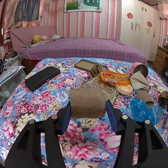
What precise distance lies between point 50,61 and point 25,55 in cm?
98.2

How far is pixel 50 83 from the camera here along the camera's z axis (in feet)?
0.878

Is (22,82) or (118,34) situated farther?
(118,34)

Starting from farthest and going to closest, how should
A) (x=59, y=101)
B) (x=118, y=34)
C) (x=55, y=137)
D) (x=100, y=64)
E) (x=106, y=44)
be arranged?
1. (x=118, y=34)
2. (x=106, y=44)
3. (x=100, y=64)
4. (x=59, y=101)
5. (x=55, y=137)

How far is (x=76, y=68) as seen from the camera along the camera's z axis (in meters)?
0.355

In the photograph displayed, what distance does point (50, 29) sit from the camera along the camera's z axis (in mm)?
2075

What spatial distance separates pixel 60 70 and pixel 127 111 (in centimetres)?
28.8

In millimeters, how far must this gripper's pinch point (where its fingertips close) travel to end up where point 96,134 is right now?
72

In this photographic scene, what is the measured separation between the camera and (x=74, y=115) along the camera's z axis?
110 millimetres

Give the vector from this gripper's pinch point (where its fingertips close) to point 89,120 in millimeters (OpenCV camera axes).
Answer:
(4, 49, 33)

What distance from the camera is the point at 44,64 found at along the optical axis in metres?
0.383

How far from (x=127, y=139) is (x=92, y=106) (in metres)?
0.069

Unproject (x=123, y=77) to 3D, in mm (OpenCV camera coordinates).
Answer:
(147, -25, 271)

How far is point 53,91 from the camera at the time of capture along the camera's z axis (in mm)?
237

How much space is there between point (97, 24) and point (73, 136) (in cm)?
295.5

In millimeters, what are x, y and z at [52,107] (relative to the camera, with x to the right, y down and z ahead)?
(-82, 62, 190)

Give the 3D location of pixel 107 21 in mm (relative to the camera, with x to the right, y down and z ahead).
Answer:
(757, -2123, 2028)

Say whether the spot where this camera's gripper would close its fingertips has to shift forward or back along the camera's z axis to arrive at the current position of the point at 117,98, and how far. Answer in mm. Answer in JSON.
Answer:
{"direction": "forward", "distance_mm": 84}

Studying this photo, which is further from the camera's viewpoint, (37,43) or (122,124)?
(37,43)

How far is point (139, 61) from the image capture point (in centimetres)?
86.4

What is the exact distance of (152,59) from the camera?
1930 mm

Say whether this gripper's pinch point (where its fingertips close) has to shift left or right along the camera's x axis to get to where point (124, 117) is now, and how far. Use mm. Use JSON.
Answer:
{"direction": "right", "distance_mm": 33}

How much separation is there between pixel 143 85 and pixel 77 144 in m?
0.277

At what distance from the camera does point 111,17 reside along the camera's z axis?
1.903m

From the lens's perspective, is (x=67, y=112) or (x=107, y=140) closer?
(x=67, y=112)

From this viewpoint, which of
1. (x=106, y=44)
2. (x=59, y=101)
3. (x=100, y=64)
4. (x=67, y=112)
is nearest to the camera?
(x=67, y=112)

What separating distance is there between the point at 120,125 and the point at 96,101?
0.052 meters
